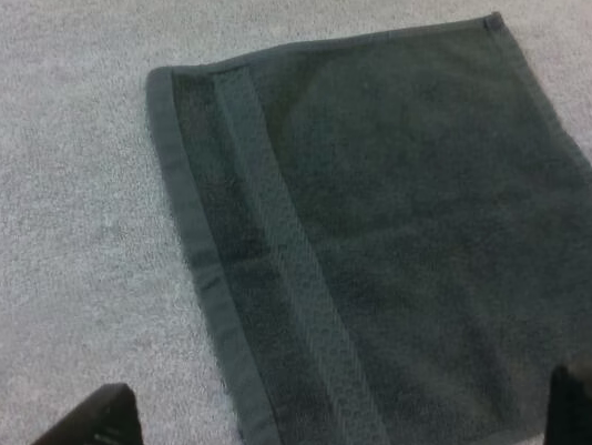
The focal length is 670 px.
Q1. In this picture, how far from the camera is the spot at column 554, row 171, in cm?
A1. 42.2 centimetres.

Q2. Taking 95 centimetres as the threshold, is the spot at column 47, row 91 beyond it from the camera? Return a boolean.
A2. False

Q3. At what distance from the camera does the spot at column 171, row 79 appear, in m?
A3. 0.415 metres.

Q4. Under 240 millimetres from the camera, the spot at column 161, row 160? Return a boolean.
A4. False

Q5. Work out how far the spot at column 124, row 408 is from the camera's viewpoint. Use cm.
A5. 9.6 centimetres.

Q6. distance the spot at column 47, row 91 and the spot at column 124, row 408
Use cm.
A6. 33.8 centimetres.

